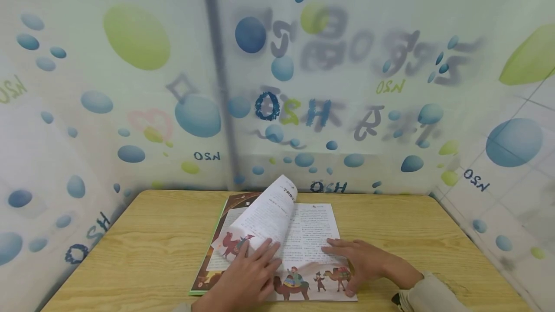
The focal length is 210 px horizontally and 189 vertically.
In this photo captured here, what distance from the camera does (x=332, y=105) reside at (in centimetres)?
50.6

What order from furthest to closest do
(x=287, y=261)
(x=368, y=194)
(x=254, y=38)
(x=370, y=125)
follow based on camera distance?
(x=368, y=194) → (x=370, y=125) → (x=287, y=261) → (x=254, y=38)

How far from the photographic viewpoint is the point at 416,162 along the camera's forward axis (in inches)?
24.00

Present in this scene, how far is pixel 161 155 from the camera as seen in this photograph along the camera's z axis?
62.5cm

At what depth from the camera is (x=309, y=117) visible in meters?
0.531

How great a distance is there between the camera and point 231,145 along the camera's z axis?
597mm

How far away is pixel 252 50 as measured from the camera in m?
0.450

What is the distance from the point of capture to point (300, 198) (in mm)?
680

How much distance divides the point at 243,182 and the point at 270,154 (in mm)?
161

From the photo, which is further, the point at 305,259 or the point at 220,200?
the point at 220,200

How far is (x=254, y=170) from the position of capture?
2.209ft

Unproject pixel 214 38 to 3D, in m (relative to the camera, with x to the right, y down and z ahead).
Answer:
(-0.138, -0.267, 0.424)

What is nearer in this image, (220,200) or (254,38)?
(254,38)

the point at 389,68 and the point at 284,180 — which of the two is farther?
the point at 284,180

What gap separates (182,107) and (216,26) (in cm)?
22.4

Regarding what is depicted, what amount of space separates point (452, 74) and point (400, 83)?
0.117 meters

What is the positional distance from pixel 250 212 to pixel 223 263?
0.138 metres

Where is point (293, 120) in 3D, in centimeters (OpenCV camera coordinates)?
(3.1, -10.2, 54.5)

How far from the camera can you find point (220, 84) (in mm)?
486

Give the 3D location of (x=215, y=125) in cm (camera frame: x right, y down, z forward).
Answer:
(-17.8, -8.9, 55.4)

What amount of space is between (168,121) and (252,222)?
0.367 metres

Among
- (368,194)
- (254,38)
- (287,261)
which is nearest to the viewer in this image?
(254,38)

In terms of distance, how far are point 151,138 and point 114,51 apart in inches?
9.55
